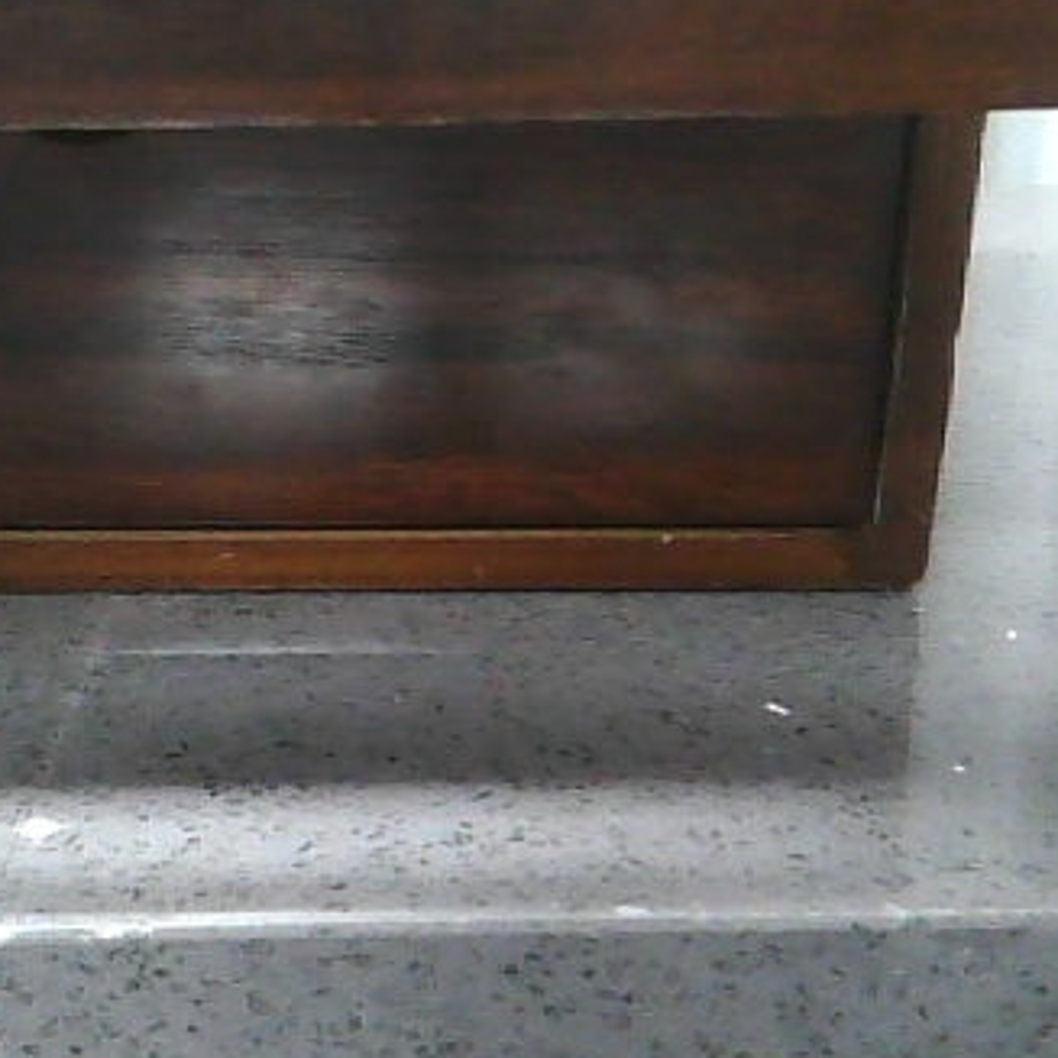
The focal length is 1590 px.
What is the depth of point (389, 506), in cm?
34.1
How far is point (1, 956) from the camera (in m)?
0.24
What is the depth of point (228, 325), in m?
0.33
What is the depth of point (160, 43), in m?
0.20
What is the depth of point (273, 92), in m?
0.21
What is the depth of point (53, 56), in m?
0.20
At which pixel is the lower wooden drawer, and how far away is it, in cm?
(444, 328), 32.7 cm
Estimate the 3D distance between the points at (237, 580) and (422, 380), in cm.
5.9
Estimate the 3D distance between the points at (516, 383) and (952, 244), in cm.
9.0
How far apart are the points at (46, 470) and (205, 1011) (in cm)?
13.9
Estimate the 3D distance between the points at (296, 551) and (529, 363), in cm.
6.4
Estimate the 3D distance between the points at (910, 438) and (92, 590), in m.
0.18
